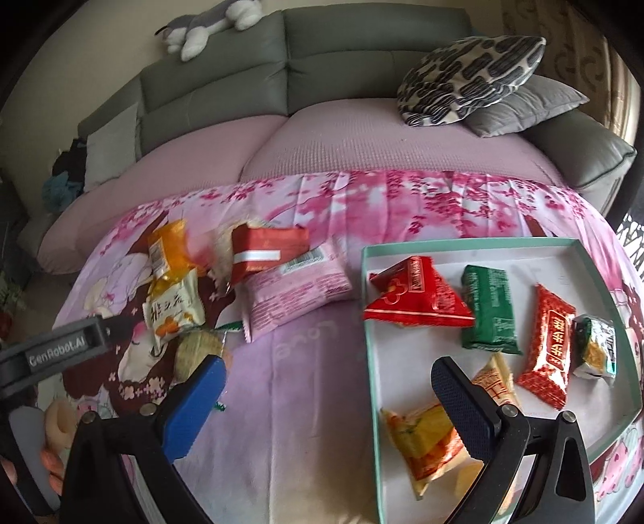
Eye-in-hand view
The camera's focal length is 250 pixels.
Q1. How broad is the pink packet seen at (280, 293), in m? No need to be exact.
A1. 0.04 m

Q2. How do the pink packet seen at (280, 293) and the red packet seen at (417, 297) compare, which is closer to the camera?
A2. the red packet

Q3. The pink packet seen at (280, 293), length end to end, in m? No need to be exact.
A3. 0.09 m

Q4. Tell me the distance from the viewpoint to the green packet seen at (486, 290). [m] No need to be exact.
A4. 0.17 m

